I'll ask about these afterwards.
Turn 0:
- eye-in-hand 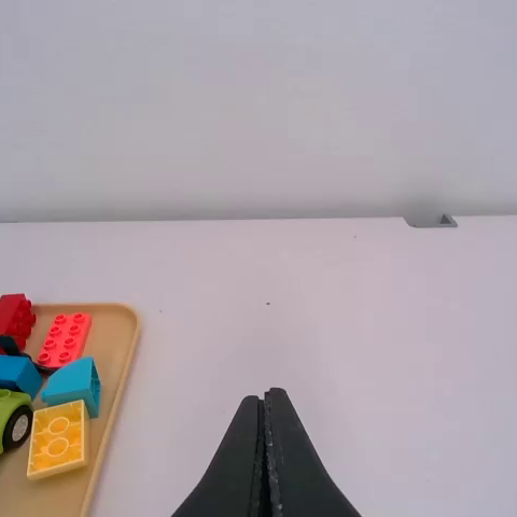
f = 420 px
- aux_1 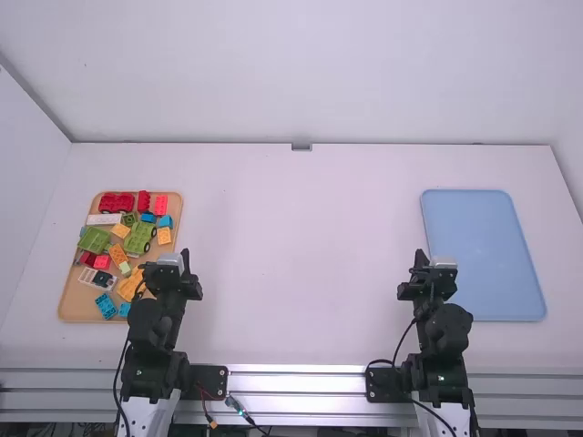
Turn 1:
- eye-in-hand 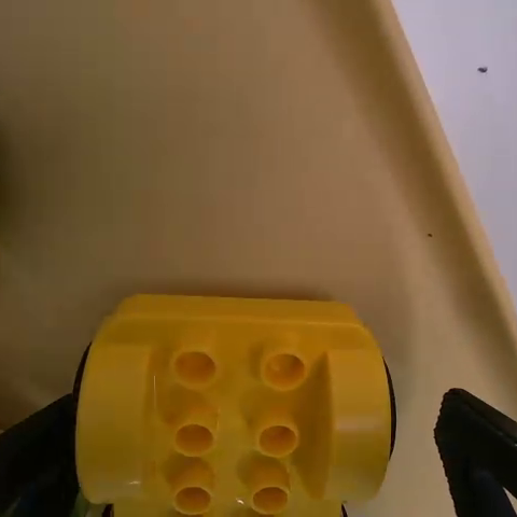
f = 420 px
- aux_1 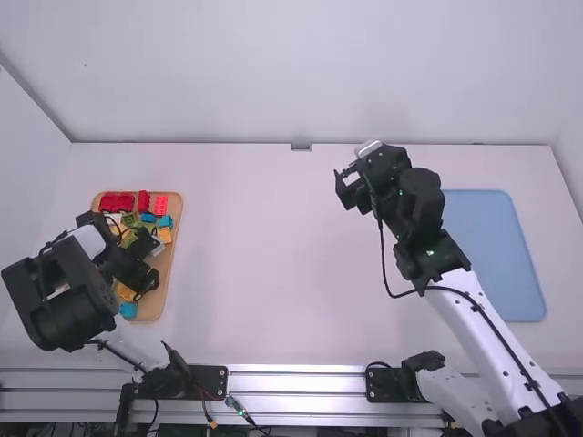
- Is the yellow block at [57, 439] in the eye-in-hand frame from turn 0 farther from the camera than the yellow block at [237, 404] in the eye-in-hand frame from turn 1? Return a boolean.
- true
